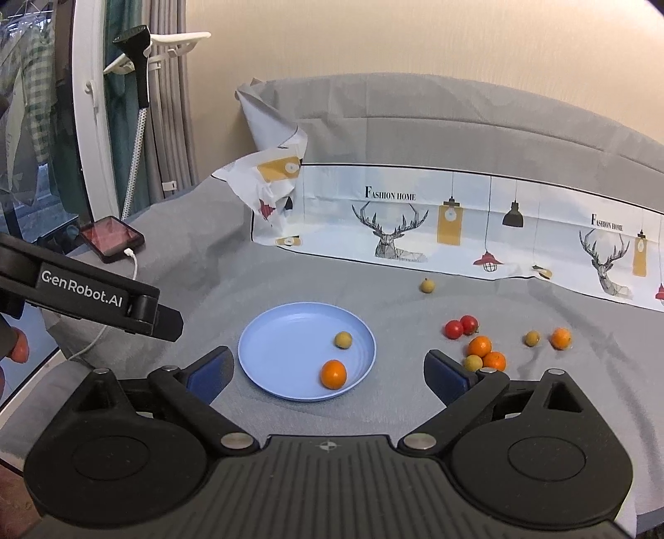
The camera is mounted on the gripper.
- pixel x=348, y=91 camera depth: 68.4 centimeters
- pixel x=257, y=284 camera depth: 59.8 centimeters
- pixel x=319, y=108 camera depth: 71.2 centimeters
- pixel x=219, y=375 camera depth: 11.2 centimeters
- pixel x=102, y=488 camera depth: 3.4 centimeters
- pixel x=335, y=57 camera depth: 75.6 centimeters
